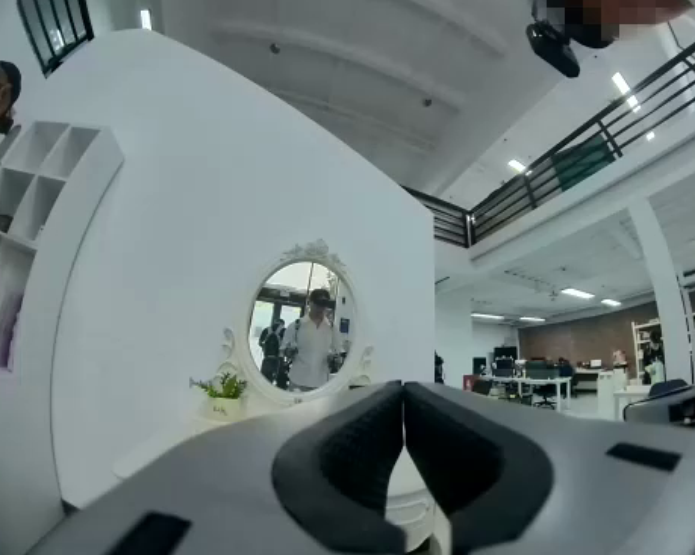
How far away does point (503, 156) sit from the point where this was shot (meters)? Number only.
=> 3.792
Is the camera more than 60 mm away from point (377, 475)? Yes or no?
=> yes
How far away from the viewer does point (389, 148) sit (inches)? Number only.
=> 183.3
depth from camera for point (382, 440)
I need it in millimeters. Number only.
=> 88
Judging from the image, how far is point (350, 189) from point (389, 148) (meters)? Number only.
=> 4.251
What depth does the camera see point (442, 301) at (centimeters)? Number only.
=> 438.3
